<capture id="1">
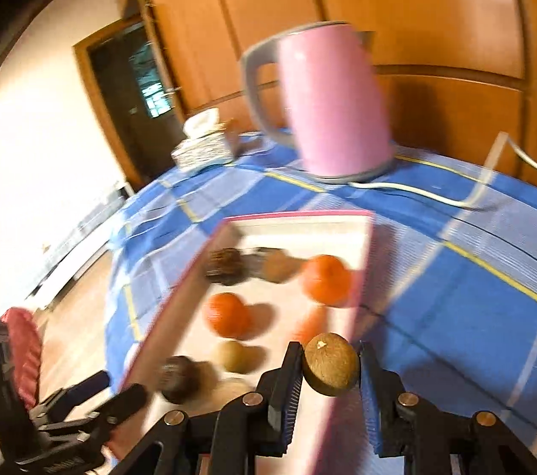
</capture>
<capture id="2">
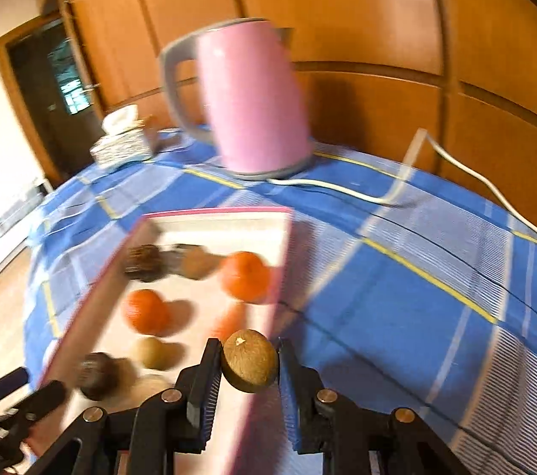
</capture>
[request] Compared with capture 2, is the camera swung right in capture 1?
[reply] no
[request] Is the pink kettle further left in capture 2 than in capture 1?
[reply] yes
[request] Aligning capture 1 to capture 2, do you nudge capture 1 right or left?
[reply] left
